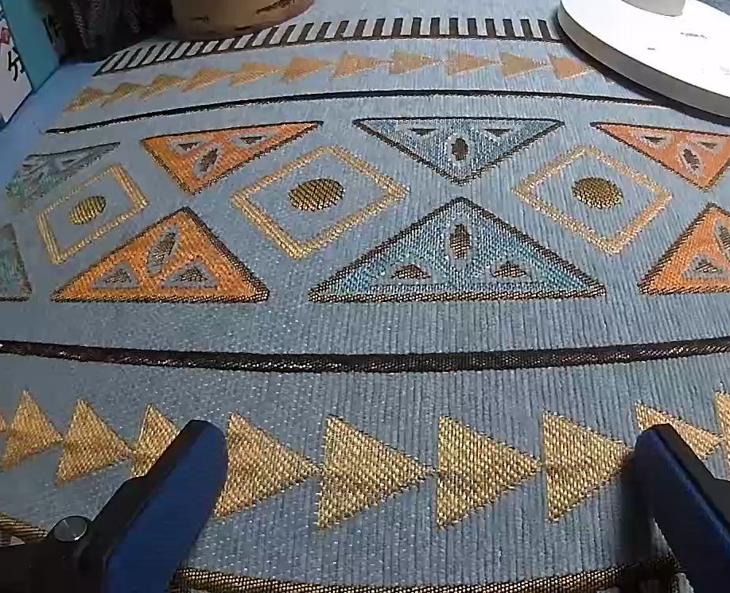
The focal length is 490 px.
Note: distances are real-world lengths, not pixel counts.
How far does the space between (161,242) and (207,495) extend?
0.095 metres

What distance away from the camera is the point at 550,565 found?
0.093 metres

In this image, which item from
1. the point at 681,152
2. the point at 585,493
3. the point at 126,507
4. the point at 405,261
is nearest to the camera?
the point at 126,507

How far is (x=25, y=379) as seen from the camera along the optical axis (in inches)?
5.31

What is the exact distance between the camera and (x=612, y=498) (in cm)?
10.0

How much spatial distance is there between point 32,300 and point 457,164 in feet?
0.554

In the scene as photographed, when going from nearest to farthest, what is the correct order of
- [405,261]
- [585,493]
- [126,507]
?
[126,507]
[585,493]
[405,261]

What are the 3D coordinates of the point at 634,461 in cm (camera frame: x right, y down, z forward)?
(6.6, 4.2, 10.4)

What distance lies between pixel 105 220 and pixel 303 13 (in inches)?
7.29

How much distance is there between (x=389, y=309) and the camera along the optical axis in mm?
138

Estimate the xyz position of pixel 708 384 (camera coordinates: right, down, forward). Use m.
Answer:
(0.096, 0.026, 0.112)

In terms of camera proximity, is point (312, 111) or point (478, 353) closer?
point (478, 353)

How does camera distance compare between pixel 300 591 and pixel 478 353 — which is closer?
pixel 300 591

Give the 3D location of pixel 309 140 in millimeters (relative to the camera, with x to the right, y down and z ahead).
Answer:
(-23, -62, 187)

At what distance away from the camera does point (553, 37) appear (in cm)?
22.9

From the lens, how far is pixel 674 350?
119mm

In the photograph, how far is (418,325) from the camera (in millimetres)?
134

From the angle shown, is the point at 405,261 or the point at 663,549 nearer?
the point at 663,549

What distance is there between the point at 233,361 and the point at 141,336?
0.111 feet

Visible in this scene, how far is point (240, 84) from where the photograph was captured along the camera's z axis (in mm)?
221

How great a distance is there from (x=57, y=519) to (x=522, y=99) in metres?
0.233

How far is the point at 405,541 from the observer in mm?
101

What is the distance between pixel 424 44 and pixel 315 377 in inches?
7.35
